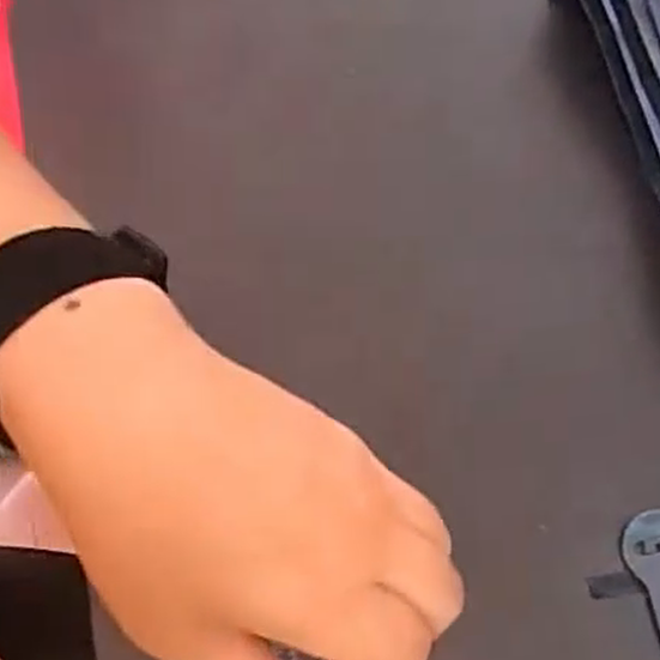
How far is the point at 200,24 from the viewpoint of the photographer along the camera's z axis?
0.42 m

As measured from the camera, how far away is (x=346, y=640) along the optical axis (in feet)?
0.81

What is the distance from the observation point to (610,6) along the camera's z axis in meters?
0.42

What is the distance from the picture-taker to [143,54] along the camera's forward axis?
424 mm

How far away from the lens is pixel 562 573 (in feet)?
1.05

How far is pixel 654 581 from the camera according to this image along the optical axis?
311 mm

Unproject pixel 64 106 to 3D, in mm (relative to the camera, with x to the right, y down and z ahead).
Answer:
(-112, -93, 423)

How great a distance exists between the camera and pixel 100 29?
42.5 cm

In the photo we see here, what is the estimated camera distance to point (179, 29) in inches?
16.64

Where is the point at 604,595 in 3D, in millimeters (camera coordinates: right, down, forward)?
(102, 99, 314)

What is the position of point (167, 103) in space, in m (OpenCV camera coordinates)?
(-0.068, -0.096, 0.424)

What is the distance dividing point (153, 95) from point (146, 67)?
0.038ft

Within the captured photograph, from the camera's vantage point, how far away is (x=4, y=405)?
0.25 meters

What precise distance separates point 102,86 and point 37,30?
0.03 m
